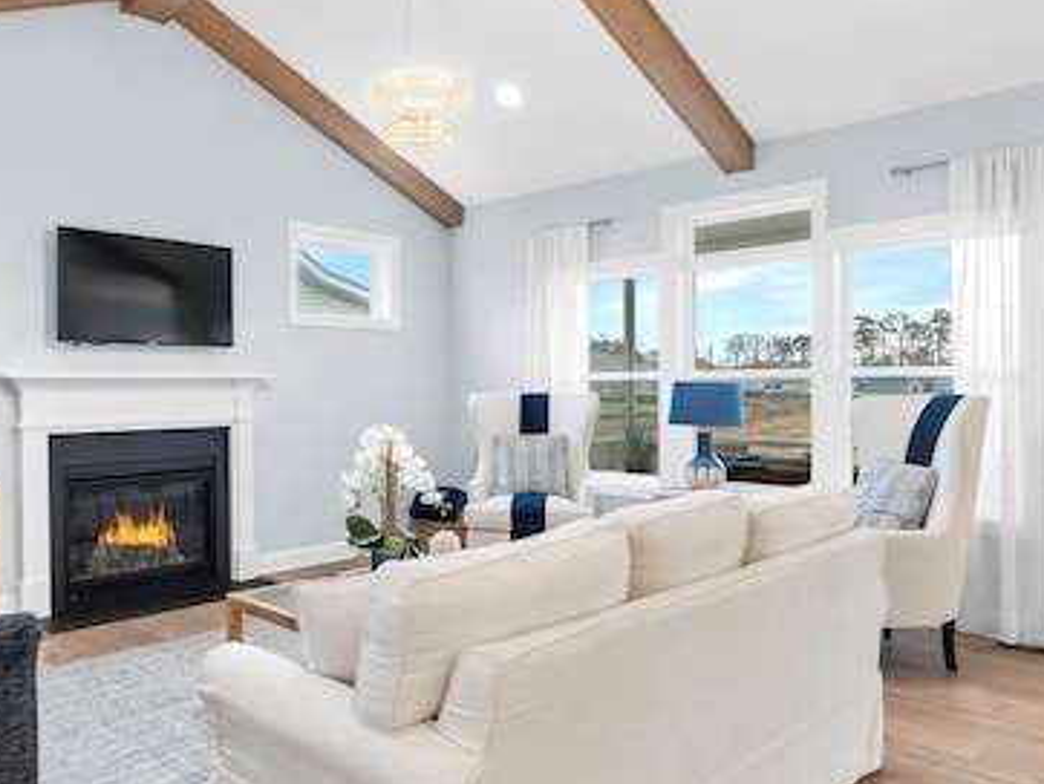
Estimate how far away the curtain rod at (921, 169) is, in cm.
464.5
